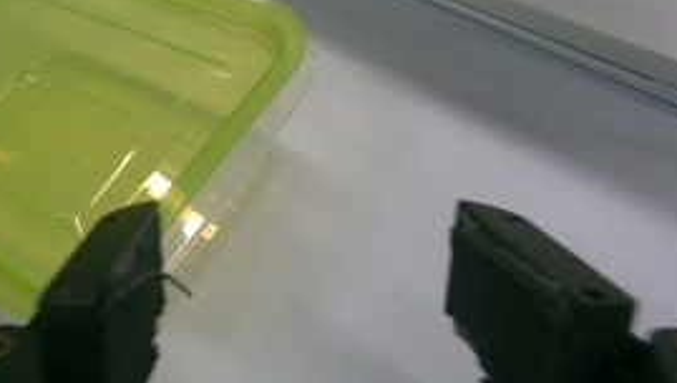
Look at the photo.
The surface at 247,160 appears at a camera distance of 19 cm.
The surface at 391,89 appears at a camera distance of 21 cm.
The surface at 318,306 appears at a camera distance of 16 cm.
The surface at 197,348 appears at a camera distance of 16 cm.
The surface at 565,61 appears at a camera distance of 21 cm.
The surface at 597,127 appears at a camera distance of 19 cm.
